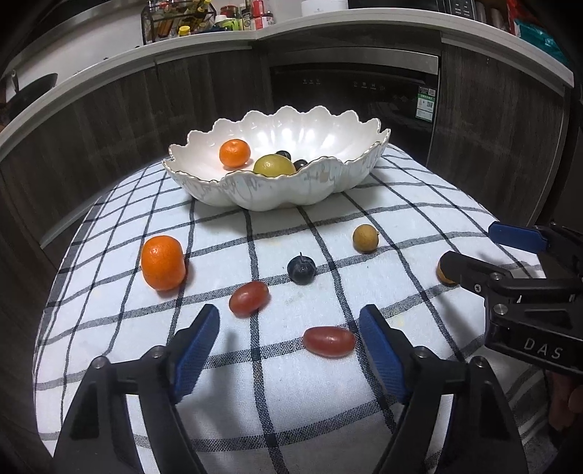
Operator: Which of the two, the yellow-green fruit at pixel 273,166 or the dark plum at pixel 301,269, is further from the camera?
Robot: yellow-green fruit
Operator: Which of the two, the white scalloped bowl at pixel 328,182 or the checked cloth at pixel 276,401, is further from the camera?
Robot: white scalloped bowl
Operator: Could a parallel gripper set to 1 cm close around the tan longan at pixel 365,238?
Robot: no
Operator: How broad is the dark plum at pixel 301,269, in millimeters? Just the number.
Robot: 21
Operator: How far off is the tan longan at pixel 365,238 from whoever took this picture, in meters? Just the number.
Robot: 0.172
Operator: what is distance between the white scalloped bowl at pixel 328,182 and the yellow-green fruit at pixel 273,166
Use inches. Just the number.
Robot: 2.4
